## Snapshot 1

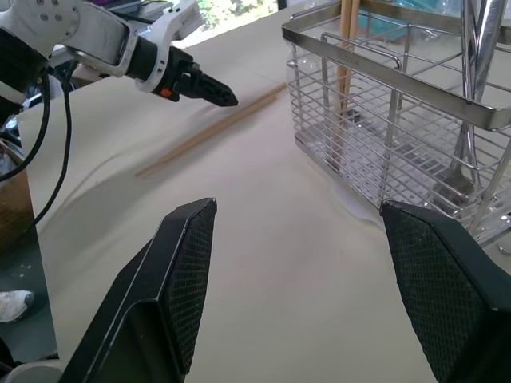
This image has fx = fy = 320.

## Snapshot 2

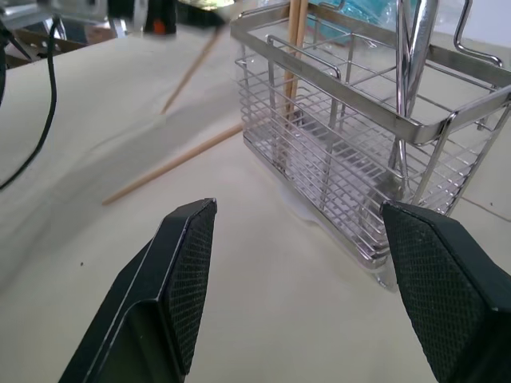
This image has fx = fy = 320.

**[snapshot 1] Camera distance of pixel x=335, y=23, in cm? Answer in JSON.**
{"result_cm": 29.5}

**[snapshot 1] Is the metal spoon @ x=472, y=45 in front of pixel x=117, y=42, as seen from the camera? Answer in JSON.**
{"result": true}

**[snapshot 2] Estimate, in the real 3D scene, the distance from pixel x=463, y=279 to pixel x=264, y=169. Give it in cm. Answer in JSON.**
{"result_cm": 28.6}

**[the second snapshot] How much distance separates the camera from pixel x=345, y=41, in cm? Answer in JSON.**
{"result_cm": 27.6}

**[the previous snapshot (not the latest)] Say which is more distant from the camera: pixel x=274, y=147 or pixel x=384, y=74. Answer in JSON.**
{"result": "pixel x=274, y=147"}

